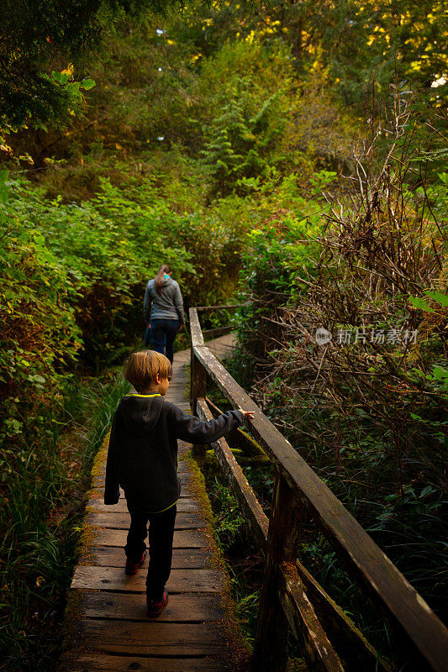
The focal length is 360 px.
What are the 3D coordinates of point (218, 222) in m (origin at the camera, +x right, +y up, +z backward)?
(-0.16, 3.65, -11.51)

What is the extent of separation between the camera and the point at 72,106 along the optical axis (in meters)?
2.93

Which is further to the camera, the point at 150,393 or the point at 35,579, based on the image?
the point at 35,579

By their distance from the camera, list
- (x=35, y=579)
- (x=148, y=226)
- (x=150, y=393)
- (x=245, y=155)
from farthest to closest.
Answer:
(x=245, y=155) → (x=148, y=226) → (x=35, y=579) → (x=150, y=393)

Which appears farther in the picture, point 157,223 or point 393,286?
point 157,223

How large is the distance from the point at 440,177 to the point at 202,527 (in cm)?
417

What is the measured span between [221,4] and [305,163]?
13738 mm

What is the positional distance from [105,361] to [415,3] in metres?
14.4

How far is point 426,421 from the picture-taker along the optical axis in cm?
222

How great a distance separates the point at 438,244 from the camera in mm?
3285

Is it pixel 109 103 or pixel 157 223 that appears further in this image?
pixel 109 103

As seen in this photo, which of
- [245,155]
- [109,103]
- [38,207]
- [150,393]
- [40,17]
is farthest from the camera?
[245,155]

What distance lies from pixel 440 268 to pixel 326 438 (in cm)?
216

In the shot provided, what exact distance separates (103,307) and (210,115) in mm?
13454

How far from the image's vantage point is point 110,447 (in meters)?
2.23

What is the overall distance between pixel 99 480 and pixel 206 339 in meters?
6.76

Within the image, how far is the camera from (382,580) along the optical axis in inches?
40.3

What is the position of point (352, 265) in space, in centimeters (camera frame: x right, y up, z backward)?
(106, 58, -296)

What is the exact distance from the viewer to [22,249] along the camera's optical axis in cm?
361

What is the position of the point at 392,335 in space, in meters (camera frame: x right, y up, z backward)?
(1.40, 0.00, -2.97)

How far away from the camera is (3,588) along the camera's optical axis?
274 centimetres

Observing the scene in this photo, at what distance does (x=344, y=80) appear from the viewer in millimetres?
16594

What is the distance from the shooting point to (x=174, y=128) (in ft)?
52.9
